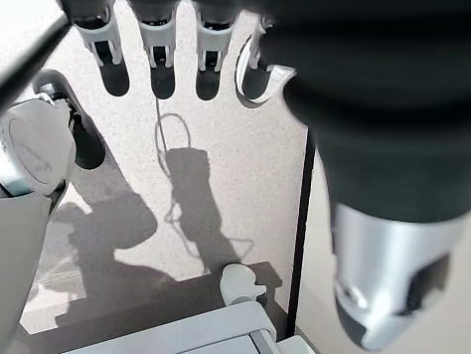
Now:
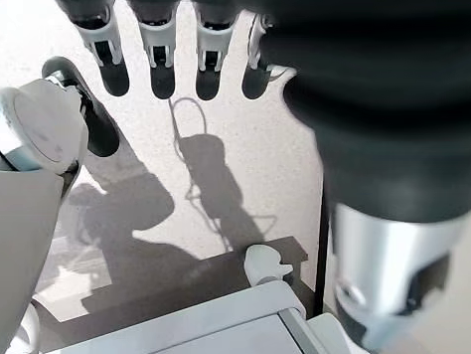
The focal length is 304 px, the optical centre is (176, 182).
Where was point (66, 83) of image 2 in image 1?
[56, 96]
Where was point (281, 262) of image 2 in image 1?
[256, 282]
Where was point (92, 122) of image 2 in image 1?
[80, 136]
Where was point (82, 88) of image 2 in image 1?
[72, 102]
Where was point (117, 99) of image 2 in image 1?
[106, 115]
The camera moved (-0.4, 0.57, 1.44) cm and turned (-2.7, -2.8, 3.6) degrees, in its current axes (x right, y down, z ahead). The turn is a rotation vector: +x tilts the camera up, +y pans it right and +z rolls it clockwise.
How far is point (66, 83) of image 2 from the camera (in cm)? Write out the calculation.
Same point in image 1: (56, 96)
Lens distortion: small
Without the rotation = (56, 96) rotated by (2.7, 2.8, -3.6) degrees = (66, 89)
Parallax in y = 89 - 83 = 6 px, too small to triangulate
Depth ≈ 50.1 cm
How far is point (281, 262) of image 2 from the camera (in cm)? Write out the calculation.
Same point in image 1: (256, 282)
Lens distortion: small
Without the rotation = (256, 282) rotated by (2.7, 2.8, -3.6) degrees = (277, 262)
Parallax in x = 277 - 281 = -4 px, too small to triangulate
Depth ≈ 68.9 cm
